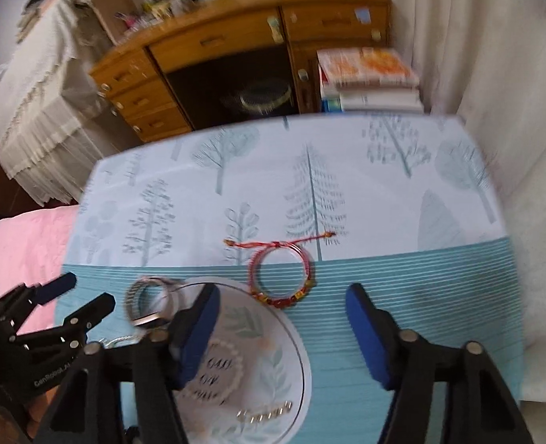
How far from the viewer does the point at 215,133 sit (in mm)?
338

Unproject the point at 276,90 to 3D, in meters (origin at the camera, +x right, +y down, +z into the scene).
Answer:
(0.014, -0.614, 1.023)

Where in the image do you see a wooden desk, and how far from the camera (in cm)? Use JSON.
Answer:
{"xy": [242, 49], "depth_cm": 67.7}

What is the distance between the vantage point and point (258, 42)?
648 mm

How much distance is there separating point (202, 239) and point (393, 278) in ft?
0.67

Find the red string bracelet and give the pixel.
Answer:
(282, 272)

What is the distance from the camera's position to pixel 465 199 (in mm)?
215

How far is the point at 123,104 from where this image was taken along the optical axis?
2.842 ft

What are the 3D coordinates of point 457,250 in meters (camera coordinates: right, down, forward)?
(0.189, 0.029, 0.196)

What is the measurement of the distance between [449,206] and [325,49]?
705 mm

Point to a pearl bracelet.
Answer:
[218,371]

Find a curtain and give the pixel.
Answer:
(521, 109)

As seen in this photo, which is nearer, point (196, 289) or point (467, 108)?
point (196, 289)

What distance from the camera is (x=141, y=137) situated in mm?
1082

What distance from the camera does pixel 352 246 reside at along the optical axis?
0.741 ft

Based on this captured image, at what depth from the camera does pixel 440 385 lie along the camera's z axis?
0.479 feet

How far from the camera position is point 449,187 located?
8.92 inches

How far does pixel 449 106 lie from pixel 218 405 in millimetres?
696

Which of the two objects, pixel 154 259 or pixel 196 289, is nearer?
pixel 196 289

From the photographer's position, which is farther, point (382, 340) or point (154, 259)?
point (154, 259)

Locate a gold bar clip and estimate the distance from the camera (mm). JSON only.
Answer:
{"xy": [268, 415], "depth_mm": 171}

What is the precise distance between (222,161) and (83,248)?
0.28m
